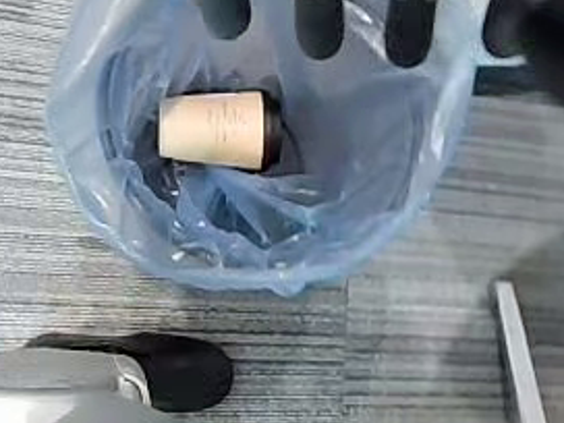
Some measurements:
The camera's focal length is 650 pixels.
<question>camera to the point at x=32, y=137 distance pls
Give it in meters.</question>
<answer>Maybe 0.608 m.</answer>
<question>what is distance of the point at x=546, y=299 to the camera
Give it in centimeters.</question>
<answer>Its depth is about 67.5 cm.</answer>
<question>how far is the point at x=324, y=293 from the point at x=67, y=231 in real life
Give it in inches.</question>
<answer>Roughly 9.1 in in a straight line.</answer>
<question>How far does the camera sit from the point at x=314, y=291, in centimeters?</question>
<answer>The point at x=314, y=291 sits about 63.7 cm away.</answer>
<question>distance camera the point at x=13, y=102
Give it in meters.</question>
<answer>Approximately 0.606 m.</answer>
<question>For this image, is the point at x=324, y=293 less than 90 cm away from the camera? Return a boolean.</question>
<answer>true</answer>
